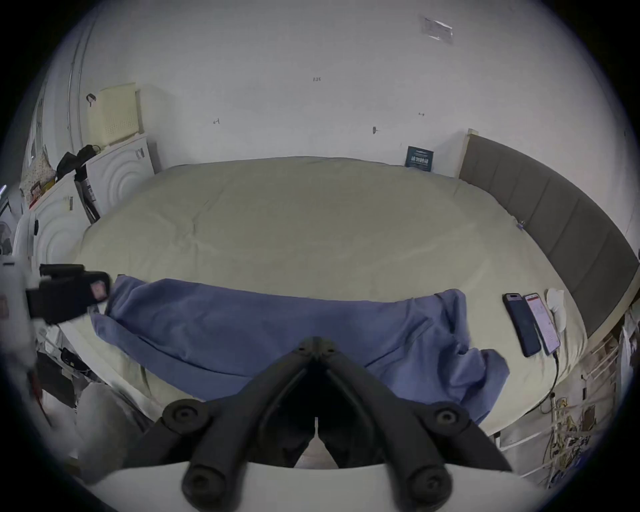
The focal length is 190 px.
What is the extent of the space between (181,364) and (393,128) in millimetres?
1266

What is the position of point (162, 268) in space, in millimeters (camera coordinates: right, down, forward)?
(-325, 24, 301)

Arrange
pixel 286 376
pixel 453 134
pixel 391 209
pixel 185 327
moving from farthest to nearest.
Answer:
pixel 453 134 > pixel 391 209 > pixel 185 327 > pixel 286 376

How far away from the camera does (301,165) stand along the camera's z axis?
809 mm

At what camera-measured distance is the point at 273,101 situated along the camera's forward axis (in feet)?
2.691

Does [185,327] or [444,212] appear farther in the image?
[444,212]

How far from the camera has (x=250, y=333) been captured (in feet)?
0.693

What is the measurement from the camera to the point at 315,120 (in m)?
0.889

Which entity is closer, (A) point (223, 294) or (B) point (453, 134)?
(A) point (223, 294)

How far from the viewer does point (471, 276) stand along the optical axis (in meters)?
0.313

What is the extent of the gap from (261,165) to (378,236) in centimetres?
71.8

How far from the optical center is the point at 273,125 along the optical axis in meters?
0.917

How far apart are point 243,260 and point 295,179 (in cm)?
43.4

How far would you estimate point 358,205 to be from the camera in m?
0.497

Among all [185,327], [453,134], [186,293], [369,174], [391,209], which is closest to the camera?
[185,327]

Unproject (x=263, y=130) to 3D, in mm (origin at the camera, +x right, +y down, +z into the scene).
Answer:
(-337, -751, 935)

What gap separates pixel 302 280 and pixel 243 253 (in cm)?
13.2

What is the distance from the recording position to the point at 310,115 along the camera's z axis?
87.4 cm

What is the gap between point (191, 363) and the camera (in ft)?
0.548

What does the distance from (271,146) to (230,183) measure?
54.2 cm

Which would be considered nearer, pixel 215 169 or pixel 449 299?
pixel 449 299

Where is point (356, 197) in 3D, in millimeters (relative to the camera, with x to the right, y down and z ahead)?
(106, -172, 534)

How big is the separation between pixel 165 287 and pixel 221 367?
16.8 centimetres
